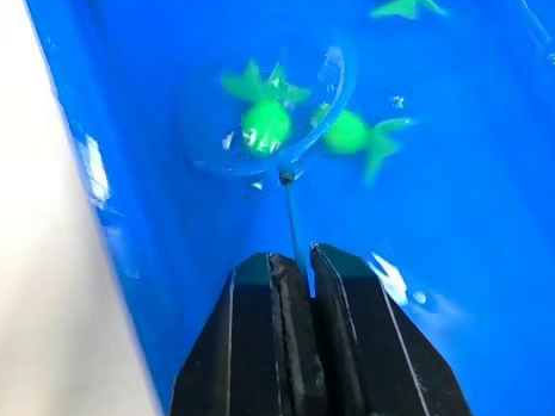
The spot at [495, 48] sits 20.1 cm from the camera.
The distance from the green fish located at [266, 124] to the spot at [208, 118] is 2.2 cm.
From the viewpoint of this photo, the green fish located at [266, 124] is 17.0 cm away.
The camera is separated from the spot at [404, 143] by 18.2 cm.
The camera is separated from the spot at [208, 118] by 17.3 cm.
Of the spot at [504, 101] and the spot at [294, 323], the one with the larger depth is the spot at [504, 101].
distance from the spot at [383, 163] to the spot at [495, 48] is roughly 7.7 cm
